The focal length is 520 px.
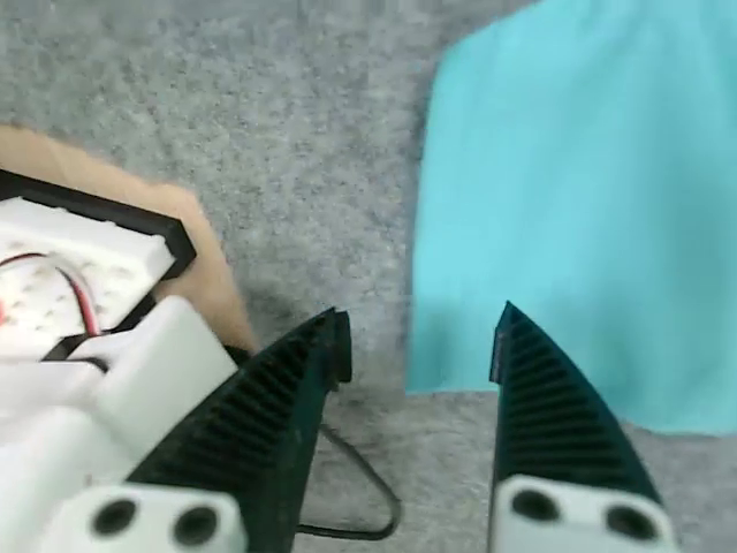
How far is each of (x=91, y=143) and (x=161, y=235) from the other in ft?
0.106

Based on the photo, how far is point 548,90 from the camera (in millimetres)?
129

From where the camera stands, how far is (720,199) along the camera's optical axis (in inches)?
5.37

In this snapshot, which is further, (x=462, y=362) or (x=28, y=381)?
(x=462, y=362)

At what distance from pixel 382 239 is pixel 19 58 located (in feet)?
0.366

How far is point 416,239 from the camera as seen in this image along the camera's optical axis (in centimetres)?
15.4

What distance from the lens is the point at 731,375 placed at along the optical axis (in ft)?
0.537

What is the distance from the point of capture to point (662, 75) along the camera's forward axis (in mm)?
123

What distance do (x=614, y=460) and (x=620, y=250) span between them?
8.0 centimetres

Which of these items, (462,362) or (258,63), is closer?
(258,63)

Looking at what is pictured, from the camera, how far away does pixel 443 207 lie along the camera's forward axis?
148 mm

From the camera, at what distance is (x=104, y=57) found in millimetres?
139

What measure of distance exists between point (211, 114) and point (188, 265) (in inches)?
2.09

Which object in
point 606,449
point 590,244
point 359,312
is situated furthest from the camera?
point 359,312

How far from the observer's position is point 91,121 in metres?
0.149

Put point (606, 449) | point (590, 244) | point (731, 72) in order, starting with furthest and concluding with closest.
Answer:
point (590, 244)
point (731, 72)
point (606, 449)

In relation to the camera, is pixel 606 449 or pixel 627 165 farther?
pixel 627 165

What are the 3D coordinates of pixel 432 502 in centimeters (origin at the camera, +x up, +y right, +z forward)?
(-9.7, 2.9, 21.7)

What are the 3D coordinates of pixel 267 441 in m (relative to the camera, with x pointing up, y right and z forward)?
(-0.030, -0.016, 0.091)

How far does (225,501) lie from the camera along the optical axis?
0.245 ft

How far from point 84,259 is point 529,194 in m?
0.128

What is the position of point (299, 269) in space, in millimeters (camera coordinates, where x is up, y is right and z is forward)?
(0, -20, 165)

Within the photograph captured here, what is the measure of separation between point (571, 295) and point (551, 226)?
0.080 feet
